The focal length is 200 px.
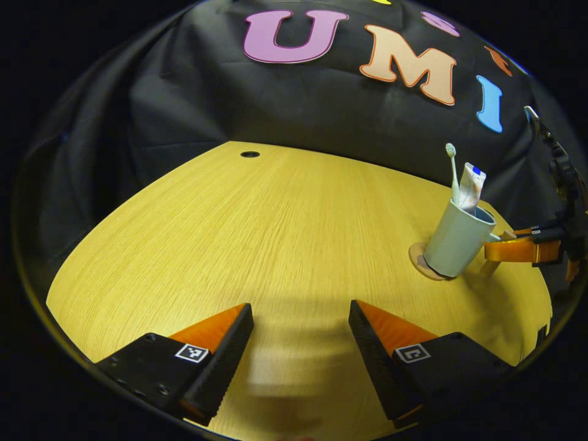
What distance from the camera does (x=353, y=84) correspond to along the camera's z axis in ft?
1.431

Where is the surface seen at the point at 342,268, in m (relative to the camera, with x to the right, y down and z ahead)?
(0.051, 0.058, 0.197)

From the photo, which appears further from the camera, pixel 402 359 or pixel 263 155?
pixel 263 155

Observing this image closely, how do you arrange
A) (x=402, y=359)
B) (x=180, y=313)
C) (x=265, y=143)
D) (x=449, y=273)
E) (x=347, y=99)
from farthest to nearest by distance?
(x=265, y=143), (x=347, y=99), (x=449, y=273), (x=180, y=313), (x=402, y=359)

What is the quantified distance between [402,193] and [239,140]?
0.522 m

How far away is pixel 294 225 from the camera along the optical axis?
249mm

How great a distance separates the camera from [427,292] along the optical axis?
0.574 ft

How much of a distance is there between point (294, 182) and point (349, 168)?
0.694 feet

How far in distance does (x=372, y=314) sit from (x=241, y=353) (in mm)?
85

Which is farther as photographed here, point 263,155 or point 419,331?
point 263,155

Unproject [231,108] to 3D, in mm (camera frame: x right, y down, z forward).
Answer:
(-199, -399, 499)

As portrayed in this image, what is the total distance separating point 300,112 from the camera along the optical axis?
510 mm

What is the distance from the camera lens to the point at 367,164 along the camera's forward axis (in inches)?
22.61

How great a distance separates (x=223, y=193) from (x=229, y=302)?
0.676ft

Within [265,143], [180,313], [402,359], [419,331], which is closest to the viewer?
[402,359]

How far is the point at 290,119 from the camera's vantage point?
1.731 ft

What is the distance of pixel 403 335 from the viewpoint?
0.073 metres

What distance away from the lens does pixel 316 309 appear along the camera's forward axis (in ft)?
0.506

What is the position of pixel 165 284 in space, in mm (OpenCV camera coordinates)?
(-123, 68, 149)

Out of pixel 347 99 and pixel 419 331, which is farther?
pixel 347 99

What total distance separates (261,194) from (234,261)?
15.3cm

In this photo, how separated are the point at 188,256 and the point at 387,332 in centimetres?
19.3

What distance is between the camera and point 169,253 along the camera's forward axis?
7.17 inches
